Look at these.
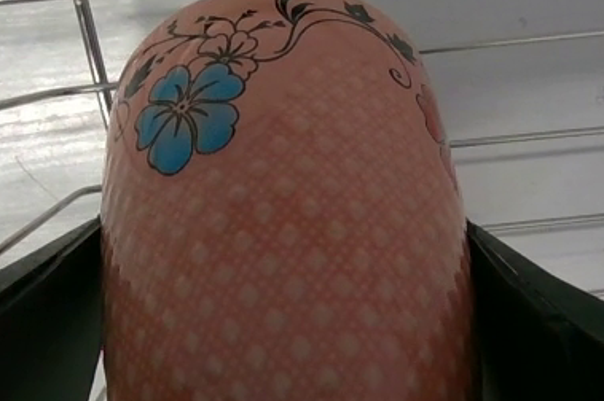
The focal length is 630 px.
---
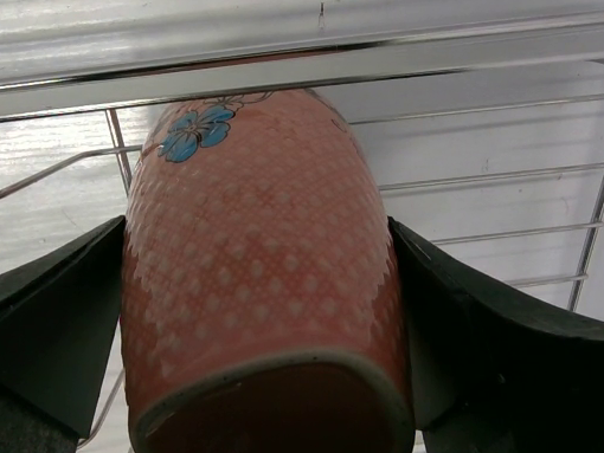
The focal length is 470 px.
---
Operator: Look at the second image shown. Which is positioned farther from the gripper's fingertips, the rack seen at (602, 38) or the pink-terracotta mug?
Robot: rack
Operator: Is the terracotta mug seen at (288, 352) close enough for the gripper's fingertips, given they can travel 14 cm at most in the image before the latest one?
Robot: yes
